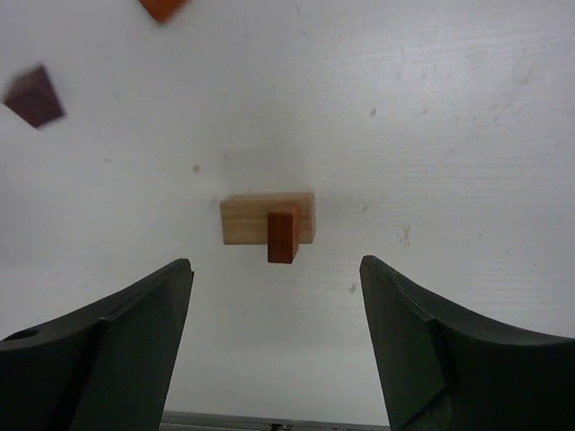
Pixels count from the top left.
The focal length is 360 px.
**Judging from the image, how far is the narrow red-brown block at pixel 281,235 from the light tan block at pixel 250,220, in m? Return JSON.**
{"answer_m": 0.038}

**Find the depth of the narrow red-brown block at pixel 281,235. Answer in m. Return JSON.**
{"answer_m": 0.199}

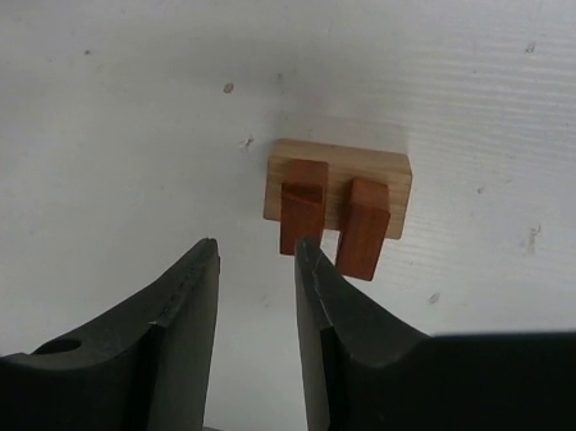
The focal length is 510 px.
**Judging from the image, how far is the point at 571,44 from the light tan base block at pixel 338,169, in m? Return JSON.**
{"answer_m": 0.107}

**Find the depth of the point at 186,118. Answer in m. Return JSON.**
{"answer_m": 0.238}

